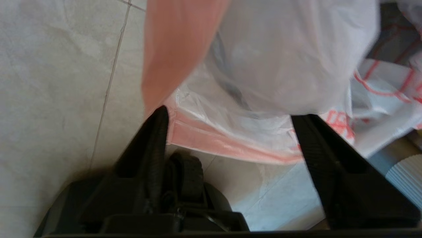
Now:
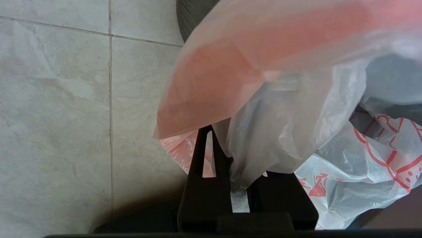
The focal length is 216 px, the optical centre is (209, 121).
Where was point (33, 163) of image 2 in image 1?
[26, 106]
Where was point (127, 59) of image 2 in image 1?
[139, 30]
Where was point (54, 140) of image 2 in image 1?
[51, 89]
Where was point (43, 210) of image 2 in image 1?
[23, 155]
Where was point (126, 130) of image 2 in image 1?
[121, 96]
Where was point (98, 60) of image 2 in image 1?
[112, 24]
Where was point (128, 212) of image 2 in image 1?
[104, 175]
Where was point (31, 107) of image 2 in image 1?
[38, 52]
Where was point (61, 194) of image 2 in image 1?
[45, 143]
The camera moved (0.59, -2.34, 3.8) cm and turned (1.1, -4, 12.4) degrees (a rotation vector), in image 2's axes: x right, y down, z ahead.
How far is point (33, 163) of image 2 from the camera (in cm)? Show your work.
Same point in image 1: (26, 106)
Lens distortion: small
With the camera's turn undone = (26, 106) rotated by (-1.1, 4, -12.4) degrees = (52, 147)
Disparity in x = 52 - 33 = 19 px
Pixels from centre = 52 - 209 = -157 px
Depth = (focal length * move right - pixels from centre * move ahead) / disparity = (216 * 0.59 - (-157) * 3.8) / 19 = (127.44 - (-596.6)) / 19 = 724.04 / 19 = 38.1 cm
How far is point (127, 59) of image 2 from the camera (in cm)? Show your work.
Same point in image 1: (139, 30)
Lens distortion: small
With the camera's turn undone = (139, 30) rotated by (-1.1, 4, -12.4) degrees = (139, 52)
Disparity in x = 139 - 127 = 12 px
Pixels from centre = 139 - 209 = -70 px
Depth = (focal length * move right - pixels from centre * move ahead) / disparity = (216 * 0.59 - (-70) * 3.8) / 12 = (127.44 - (-266)) / 12 = 393.44 / 12 = 32.8 cm
